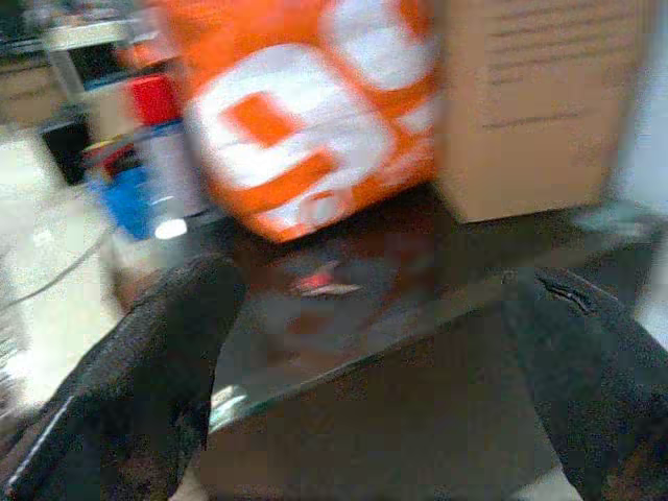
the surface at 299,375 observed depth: 38.0 centimetres
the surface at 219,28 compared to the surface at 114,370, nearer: the surface at 114,370
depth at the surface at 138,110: 50.6 centimetres
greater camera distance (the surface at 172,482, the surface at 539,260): the surface at 539,260
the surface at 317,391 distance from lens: 37.0 centimetres
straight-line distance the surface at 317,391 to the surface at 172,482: 31.1 centimetres
